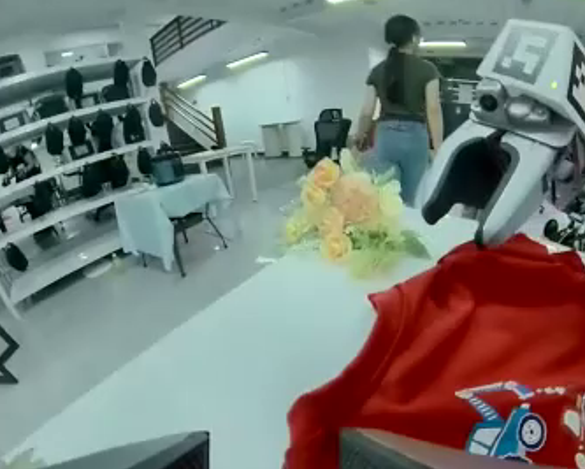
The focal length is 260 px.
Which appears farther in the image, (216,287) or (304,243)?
(216,287)

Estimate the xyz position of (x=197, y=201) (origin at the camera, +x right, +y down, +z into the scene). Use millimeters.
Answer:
(-714, -271, 1985)

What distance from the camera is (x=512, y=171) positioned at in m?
0.18

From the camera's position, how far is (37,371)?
107.4 cm

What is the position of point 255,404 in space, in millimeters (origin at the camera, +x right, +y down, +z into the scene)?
(-26, 121, 161)

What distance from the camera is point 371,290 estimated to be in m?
0.28

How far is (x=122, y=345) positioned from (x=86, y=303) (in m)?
0.78

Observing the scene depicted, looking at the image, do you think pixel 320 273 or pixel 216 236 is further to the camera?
pixel 216 236

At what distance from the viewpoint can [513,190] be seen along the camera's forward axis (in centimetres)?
17.8

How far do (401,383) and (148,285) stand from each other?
2144 mm

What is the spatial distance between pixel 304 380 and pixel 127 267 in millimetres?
2567

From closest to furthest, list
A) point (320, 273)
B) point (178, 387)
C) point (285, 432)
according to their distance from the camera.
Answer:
point (285, 432)
point (178, 387)
point (320, 273)

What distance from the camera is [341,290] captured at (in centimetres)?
28.6

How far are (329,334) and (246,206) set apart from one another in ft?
11.34

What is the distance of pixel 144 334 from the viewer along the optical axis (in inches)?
54.54

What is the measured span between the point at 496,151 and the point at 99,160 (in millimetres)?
2878

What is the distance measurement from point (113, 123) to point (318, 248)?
2943mm

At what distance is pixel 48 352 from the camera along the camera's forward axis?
123.0 cm

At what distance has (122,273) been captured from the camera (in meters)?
2.14

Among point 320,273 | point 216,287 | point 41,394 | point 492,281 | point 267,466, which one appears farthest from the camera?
point 216,287

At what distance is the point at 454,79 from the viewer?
583.0cm

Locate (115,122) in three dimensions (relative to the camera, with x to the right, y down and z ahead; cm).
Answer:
(-174.2, -122.1, 238.0)
